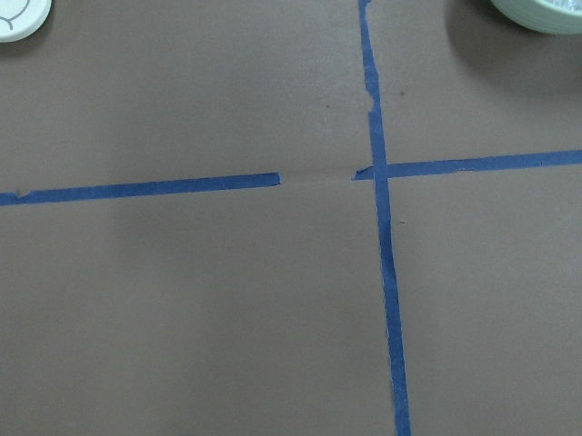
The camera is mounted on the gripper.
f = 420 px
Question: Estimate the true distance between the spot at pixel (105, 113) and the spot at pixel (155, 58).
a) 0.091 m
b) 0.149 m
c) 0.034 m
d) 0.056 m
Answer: d

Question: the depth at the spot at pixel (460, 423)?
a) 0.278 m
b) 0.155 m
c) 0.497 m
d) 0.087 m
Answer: a

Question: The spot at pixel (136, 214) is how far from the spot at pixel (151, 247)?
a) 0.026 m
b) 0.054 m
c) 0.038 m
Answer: a

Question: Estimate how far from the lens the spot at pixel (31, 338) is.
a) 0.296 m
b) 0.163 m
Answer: a

